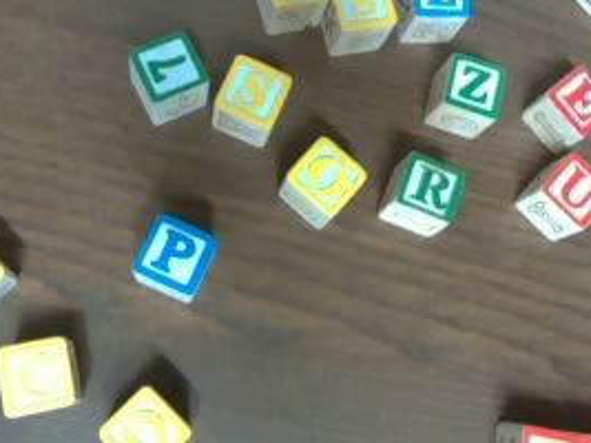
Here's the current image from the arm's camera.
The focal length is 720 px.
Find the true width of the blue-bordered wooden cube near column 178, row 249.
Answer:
3.0 cm
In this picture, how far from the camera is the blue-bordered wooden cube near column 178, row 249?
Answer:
32.8 cm
